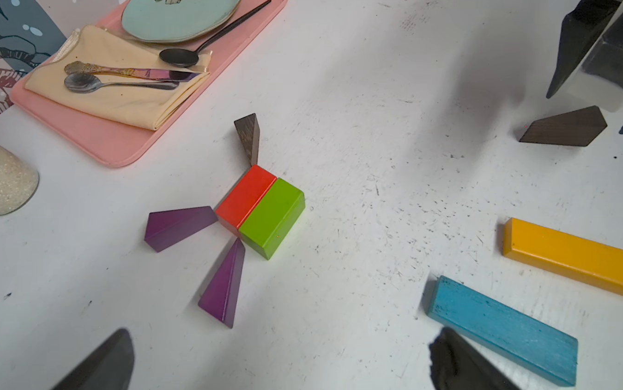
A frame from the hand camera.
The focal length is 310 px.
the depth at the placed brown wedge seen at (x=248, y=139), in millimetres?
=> about 318 millimetres
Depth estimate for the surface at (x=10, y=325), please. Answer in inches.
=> about 10.5 inches
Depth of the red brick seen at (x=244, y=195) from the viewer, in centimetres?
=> about 28.7 centimetres
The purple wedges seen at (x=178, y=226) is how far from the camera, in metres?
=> about 0.281 metres
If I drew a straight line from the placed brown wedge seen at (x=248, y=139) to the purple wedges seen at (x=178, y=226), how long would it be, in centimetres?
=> about 10.6 centimetres
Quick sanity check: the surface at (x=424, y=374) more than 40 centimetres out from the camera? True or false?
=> false
